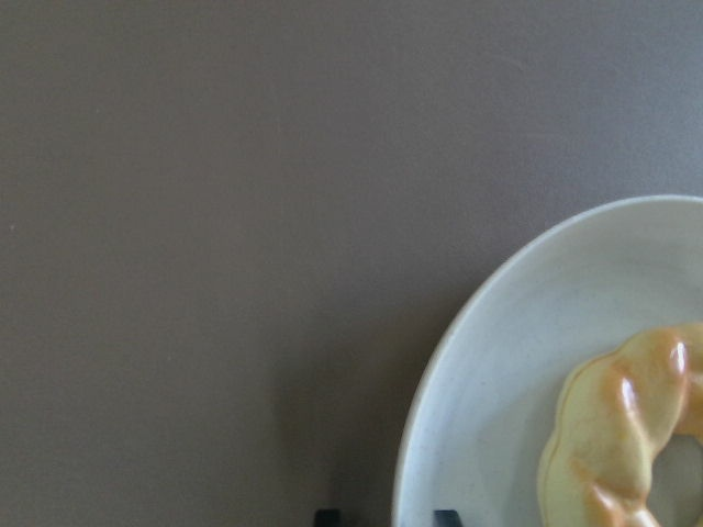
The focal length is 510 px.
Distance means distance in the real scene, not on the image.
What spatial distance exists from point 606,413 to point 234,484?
11.8 cm

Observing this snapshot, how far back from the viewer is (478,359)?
171 mm

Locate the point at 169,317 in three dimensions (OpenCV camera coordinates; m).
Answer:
(-0.055, 0.016, 0.156)

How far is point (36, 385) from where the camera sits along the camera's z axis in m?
0.146

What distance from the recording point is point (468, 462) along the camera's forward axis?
17.1cm

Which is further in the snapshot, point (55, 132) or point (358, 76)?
point (358, 76)

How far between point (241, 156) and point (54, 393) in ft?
0.294

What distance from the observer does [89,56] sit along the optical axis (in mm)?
157

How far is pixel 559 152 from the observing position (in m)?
0.192

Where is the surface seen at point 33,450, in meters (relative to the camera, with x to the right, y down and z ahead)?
(-0.090, 0.052, 0.144)

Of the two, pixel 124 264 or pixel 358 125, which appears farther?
pixel 358 125

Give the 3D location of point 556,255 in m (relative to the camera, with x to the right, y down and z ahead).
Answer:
(0.069, -0.004, 0.172)

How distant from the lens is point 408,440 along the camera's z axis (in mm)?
155

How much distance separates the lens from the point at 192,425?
154 millimetres

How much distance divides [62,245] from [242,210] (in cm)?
5.3

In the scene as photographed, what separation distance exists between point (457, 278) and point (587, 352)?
56mm

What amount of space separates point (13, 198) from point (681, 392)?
215 mm

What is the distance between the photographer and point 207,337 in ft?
0.517

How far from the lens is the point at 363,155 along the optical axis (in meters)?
0.174

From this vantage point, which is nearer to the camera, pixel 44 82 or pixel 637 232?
pixel 44 82
